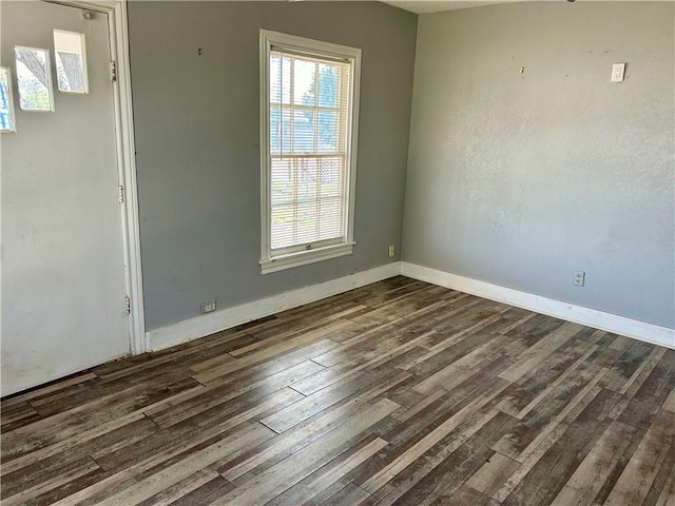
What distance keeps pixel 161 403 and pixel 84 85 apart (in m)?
1.80

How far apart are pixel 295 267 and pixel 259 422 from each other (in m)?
1.73

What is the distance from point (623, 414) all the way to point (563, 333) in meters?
1.12

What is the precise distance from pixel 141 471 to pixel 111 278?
4.27ft

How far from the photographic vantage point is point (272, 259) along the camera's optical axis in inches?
152

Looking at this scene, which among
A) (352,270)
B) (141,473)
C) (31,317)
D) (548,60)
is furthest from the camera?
(352,270)

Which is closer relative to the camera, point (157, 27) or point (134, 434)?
point (134, 434)

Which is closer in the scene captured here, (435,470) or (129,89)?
(435,470)

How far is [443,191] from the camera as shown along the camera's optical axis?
472 centimetres

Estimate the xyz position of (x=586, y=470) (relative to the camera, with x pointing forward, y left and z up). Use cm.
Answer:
(226, -115, -101)

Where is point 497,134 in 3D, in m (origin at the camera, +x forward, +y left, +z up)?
(4.27, -1.39, 1.03)

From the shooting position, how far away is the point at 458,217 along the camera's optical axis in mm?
4656

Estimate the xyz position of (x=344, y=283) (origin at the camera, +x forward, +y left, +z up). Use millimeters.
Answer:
(4574, -64, -281)

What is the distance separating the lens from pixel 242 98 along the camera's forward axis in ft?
11.1

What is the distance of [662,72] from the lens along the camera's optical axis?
3389mm

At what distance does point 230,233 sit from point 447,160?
2.25 meters

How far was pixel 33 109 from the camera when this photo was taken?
8.30 feet

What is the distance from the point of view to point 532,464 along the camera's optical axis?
2.29 meters

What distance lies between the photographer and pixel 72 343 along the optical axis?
2.91 meters

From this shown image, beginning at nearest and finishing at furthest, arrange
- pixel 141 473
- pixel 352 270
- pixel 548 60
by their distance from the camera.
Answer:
pixel 141 473
pixel 548 60
pixel 352 270

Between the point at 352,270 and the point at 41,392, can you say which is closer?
the point at 41,392

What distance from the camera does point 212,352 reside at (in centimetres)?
329

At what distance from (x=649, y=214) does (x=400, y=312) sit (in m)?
2.00
